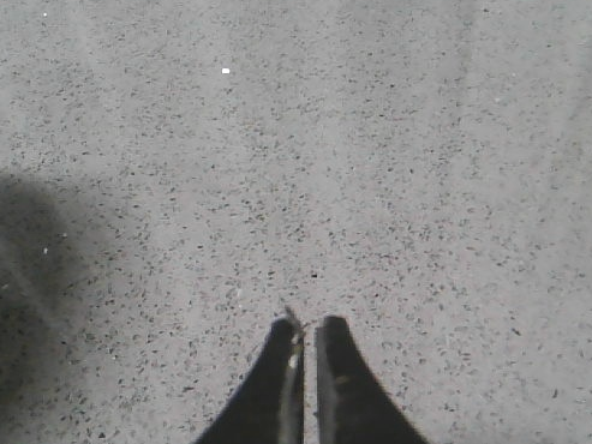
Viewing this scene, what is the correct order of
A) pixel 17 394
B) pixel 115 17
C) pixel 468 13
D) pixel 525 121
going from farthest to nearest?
pixel 115 17 → pixel 468 13 → pixel 525 121 → pixel 17 394

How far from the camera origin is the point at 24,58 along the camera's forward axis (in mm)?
427

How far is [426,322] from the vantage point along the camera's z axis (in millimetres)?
252

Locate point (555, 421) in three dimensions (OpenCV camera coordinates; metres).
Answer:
(0.095, 0.073, 0.219)

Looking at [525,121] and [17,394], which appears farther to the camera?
[525,121]

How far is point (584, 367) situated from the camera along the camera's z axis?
23.2cm

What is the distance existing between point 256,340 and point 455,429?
0.283 ft

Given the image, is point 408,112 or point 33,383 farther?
point 408,112

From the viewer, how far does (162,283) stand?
0.912ft

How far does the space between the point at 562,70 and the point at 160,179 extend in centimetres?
25.4

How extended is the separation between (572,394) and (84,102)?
1.057 ft

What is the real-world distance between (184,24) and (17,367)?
284 millimetres

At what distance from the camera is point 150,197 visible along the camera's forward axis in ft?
1.04

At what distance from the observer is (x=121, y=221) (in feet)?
1.01

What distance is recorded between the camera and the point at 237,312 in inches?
10.37

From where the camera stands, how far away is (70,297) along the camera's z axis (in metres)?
0.28

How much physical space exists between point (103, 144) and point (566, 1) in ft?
1.09

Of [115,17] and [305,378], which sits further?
[115,17]

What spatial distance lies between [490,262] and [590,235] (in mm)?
50

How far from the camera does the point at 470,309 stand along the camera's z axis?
0.832ft

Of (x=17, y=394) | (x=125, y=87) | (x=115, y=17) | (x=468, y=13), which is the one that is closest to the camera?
(x=17, y=394)

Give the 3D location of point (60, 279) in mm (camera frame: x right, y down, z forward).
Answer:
(-112, 27, 285)

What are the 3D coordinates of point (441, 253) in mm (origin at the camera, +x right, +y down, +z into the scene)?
(68, 15, 275)
